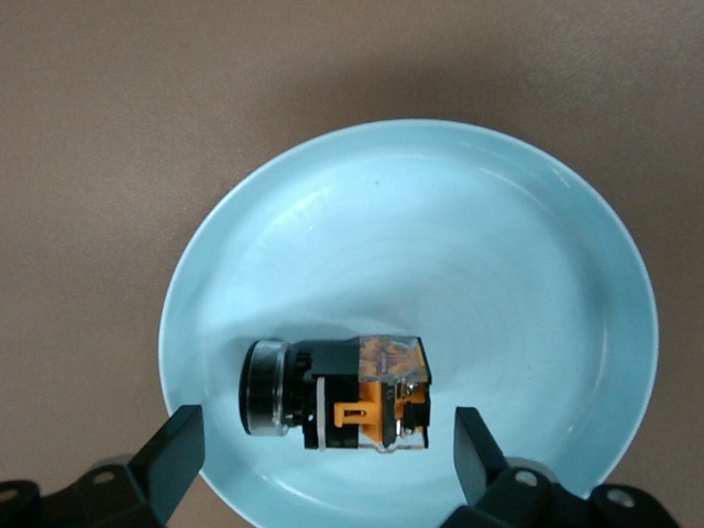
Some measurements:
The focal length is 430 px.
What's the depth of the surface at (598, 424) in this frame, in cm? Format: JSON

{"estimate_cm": 17.2}

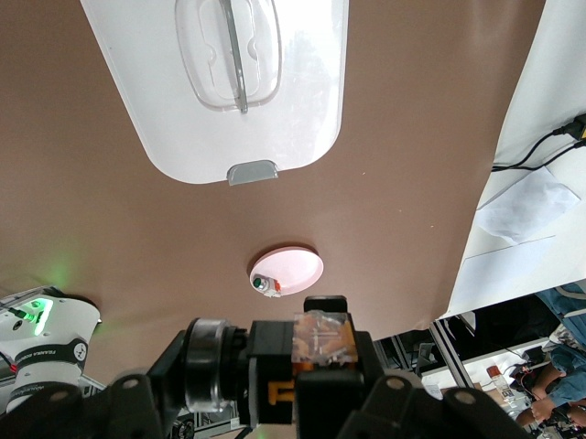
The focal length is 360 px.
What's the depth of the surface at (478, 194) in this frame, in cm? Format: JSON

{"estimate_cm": 84.6}

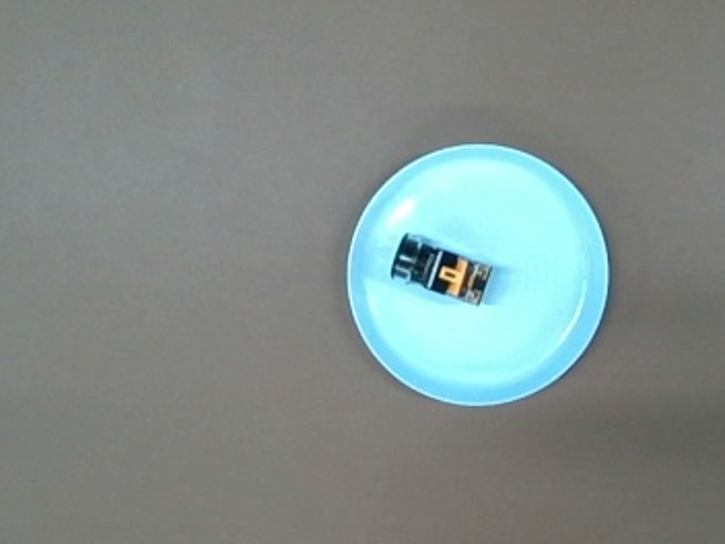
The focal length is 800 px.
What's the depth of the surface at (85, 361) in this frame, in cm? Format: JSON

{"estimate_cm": 62.3}

